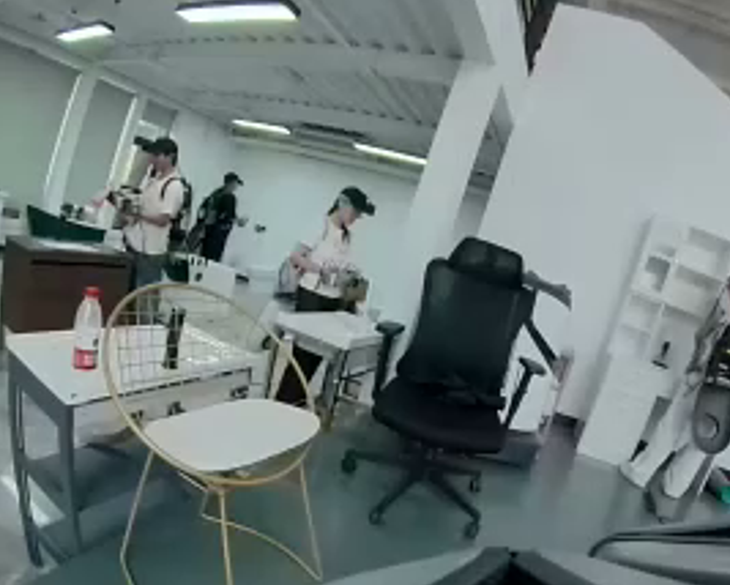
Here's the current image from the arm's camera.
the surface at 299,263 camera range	9 ft.
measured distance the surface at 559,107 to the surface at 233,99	14 ft.
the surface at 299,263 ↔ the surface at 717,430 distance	9 ft.
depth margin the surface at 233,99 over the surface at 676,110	9 ft.
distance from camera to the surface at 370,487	5 ft.
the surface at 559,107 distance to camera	10 ft.
